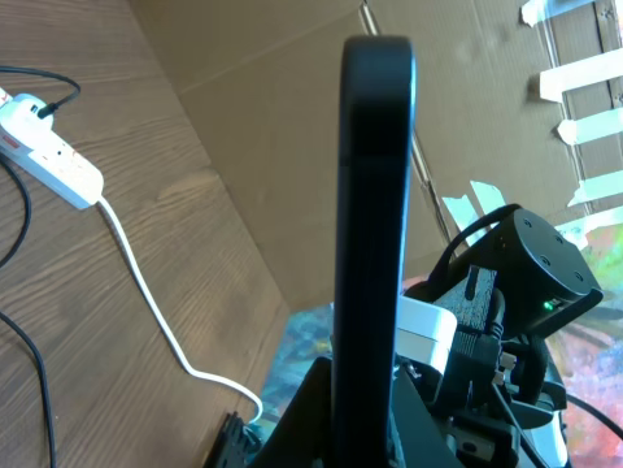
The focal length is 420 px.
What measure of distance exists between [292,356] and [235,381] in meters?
0.413

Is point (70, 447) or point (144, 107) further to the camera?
point (144, 107)

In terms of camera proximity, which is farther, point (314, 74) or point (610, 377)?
point (610, 377)

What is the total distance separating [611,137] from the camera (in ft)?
2.713

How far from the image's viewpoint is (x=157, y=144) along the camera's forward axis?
81.7 centimetres

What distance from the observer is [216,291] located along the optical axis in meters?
0.827

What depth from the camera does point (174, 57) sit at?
91.8 centimetres

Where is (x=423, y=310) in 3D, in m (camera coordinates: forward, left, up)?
(0.150, -0.041, -0.027)

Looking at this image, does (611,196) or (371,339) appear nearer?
(371,339)

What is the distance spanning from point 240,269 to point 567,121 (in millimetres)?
759

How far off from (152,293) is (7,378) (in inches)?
9.52

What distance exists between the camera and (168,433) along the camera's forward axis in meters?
0.598

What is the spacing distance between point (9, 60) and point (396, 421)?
699 mm

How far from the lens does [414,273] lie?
1018 mm

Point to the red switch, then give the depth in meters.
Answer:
(11, 142), 0.487 meters

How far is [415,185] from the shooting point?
932 millimetres

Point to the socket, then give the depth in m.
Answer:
[49, 141], 0.556 m

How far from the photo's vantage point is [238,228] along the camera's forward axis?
1001 mm

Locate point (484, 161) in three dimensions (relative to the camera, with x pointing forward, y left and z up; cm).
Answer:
(88.8, -37.5, 15.6)
